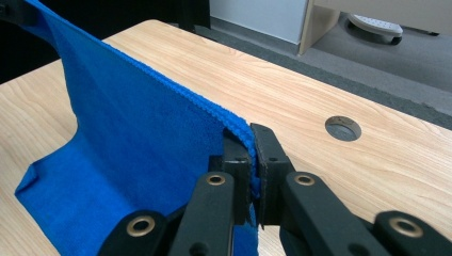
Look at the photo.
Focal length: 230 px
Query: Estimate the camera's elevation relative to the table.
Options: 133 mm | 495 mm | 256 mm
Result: 256 mm
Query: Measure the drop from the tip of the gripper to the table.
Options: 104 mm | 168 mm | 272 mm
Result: 168 mm
